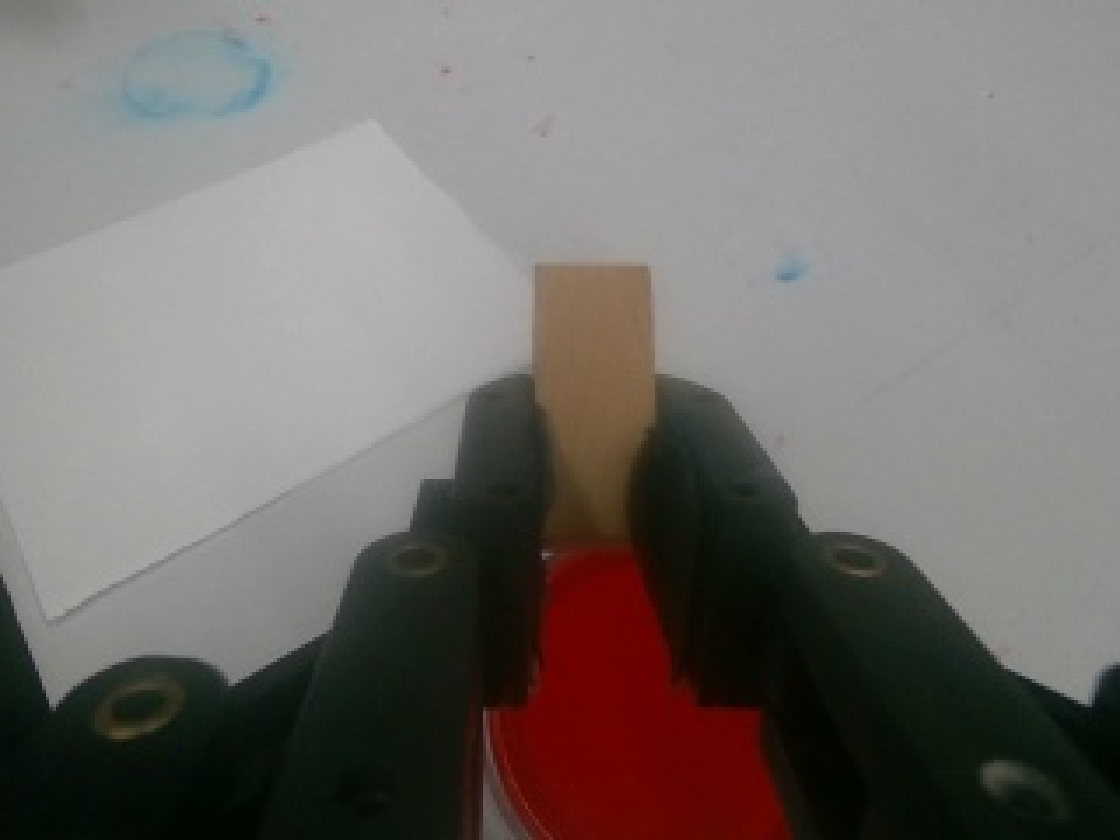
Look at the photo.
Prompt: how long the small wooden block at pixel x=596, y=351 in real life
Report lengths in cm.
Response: 3

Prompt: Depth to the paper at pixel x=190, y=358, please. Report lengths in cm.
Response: 21

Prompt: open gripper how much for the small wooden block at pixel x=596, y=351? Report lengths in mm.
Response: 14

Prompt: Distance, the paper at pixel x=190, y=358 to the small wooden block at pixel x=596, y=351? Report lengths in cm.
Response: 15

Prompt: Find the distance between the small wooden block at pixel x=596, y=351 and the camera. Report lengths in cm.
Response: 10

